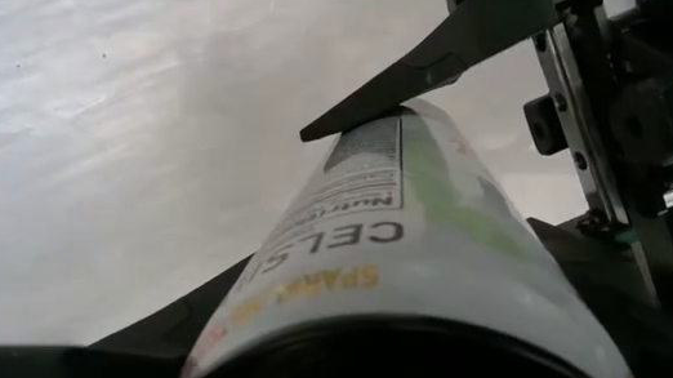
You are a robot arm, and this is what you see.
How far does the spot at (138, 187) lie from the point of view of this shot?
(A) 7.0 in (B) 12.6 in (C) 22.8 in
A
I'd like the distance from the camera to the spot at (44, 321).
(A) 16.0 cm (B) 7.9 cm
A
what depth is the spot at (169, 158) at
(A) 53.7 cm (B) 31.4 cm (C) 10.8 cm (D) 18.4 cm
D
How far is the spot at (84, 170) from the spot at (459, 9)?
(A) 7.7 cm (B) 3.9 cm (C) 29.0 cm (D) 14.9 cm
D
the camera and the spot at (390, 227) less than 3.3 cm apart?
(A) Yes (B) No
B
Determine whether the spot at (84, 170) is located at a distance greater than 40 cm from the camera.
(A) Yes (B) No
B
